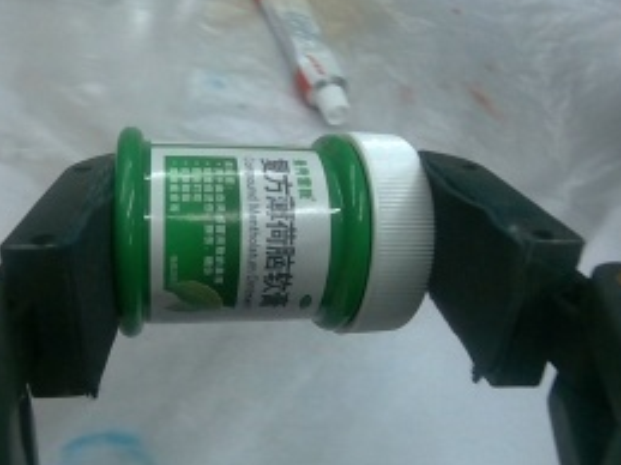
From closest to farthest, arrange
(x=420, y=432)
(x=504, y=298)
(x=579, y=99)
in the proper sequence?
1. (x=504, y=298)
2. (x=420, y=432)
3. (x=579, y=99)

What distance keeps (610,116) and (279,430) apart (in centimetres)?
26.7

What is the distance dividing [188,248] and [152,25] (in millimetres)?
258

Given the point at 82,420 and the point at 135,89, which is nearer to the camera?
the point at 82,420

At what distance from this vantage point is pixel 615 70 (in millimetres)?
349

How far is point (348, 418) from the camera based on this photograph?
0.631 feet

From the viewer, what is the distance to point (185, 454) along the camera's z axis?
173 millimetres

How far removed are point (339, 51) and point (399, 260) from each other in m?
0.25

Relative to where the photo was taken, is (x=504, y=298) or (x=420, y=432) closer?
(x=504, y=298)

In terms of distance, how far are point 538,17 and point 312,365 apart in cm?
30.1

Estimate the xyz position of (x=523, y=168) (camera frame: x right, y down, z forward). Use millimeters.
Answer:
(109, -33, 284)

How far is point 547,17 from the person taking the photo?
14.68 inches

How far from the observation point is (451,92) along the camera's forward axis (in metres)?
0.31

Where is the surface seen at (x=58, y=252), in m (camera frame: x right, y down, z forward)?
(-0.031, 0.003, 0.060)

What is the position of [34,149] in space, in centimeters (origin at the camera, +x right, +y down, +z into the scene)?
(-12.8, -3.9, 22.8)

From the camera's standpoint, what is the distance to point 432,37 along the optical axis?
33.6cm

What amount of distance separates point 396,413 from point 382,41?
22.3cm

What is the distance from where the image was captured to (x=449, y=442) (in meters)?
0.20

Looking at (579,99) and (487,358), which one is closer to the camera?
(487,358)

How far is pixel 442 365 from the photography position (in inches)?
8.33

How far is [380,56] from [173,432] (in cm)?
24.0

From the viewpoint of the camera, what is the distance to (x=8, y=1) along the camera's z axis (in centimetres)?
28.0

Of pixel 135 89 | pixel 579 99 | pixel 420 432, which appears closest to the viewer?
pixel 420 432
